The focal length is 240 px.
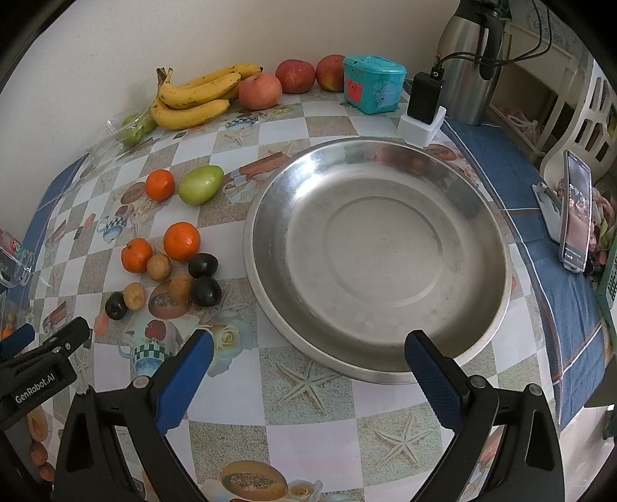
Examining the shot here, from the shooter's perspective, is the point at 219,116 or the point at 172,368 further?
the point at 219,116

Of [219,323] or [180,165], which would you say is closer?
[219,323]

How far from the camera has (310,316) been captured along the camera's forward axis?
0.18 m

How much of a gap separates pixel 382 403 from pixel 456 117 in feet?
1.54

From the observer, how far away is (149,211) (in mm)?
249

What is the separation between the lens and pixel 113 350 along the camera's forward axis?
6.72 inches

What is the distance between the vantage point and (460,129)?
29.6cm

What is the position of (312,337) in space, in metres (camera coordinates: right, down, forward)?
(0.003, 0.047, 0.152)

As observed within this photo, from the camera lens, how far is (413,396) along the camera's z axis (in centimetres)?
14.8

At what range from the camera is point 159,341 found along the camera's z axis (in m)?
0.18

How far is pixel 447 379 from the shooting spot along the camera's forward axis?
66 mm

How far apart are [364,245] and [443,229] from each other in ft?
0.28

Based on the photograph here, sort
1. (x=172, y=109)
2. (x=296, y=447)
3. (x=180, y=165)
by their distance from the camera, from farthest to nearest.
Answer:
(x=172, y=109) > (x=180, y=165) > (x=296, y=447)

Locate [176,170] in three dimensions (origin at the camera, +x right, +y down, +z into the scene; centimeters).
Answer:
(-18.1, -13.1, 27.4)

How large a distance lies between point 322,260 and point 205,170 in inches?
6.18

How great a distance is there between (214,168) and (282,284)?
0.15m

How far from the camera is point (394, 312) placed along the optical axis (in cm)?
17.9

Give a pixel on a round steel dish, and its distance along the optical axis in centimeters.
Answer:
(490,293), 15.7 centimeters
